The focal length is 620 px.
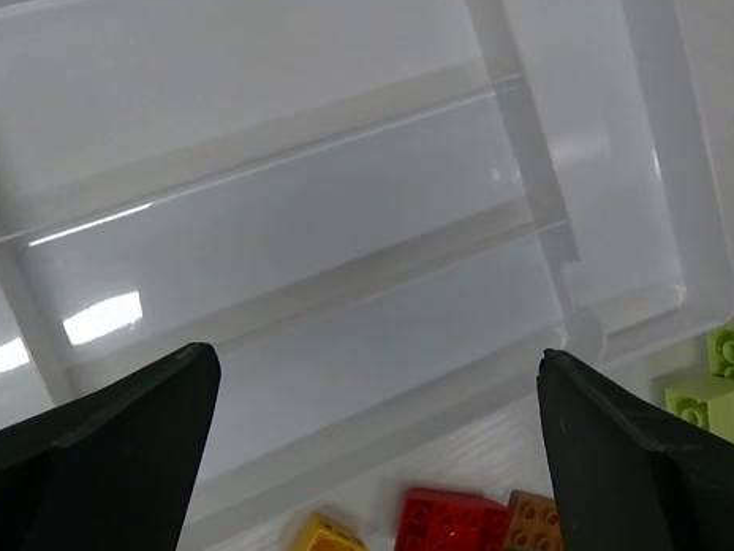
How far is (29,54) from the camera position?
293mm

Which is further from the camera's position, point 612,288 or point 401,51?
point 612,288

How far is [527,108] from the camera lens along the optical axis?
0.33m

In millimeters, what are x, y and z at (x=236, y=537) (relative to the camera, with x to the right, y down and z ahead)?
(-68, 138, 325)

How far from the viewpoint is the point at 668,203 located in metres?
0.38

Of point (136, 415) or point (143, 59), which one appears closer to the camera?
point (136, 415)

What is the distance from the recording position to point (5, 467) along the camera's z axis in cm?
7.7

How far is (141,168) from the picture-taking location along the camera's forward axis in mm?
306

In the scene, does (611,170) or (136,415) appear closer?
(136,415)

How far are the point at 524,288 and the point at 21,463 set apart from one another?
31.2 cm

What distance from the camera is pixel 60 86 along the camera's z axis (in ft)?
0.97

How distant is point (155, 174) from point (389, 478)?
203mm

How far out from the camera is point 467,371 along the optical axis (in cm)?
35.2

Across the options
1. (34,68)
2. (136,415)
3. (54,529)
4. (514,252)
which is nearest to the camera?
(54,529)

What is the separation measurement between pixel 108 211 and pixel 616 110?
29.3cm

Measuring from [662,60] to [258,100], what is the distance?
0.23m

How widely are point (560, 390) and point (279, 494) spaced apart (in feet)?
0.79

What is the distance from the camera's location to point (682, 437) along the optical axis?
87mm

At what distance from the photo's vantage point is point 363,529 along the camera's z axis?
0.34m

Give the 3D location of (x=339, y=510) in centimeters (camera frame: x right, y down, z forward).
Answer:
(-1.5, 12.9, 33.9)

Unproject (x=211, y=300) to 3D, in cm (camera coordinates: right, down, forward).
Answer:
(-7.8, 1.3, 31.6)

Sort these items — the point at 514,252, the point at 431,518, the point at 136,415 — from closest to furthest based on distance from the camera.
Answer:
the point at 136,415 → the point at 431,518 → the point at 514,252
